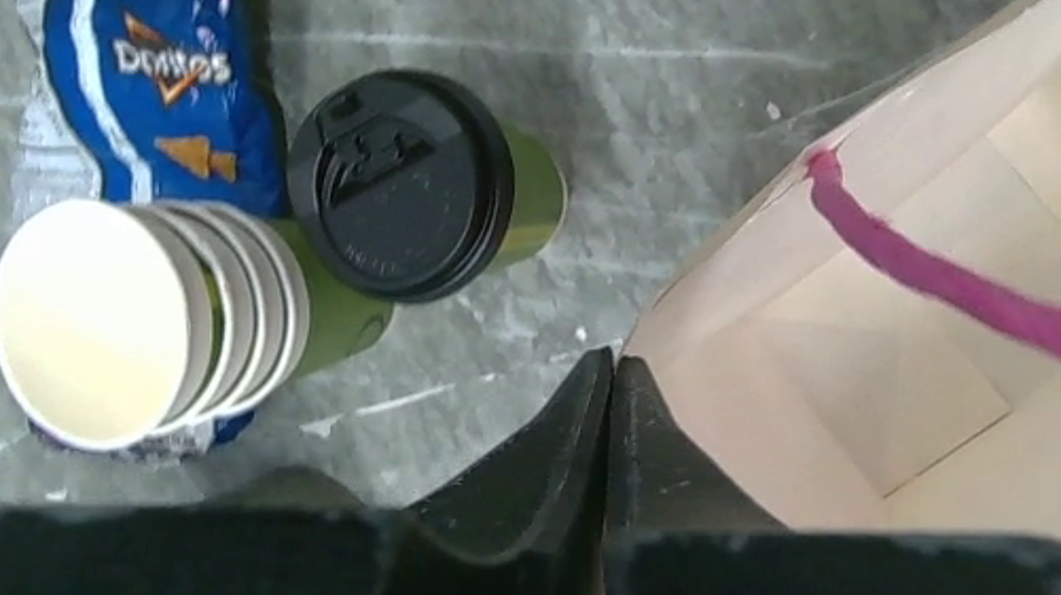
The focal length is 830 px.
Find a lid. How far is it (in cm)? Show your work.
Pixel: (401, 176)
Opposite edges: (401, 70), (401, 299)
Size in pixels = 299 − 70 = 229 px
Actual size ≈ 8.4 cm
Distance = focal length × actual size / size in pixels = 830 × 8.4 / 229 = 30.4 cm
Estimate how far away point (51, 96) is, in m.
0.413
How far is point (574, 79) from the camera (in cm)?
40.9
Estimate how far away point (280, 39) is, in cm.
44.9
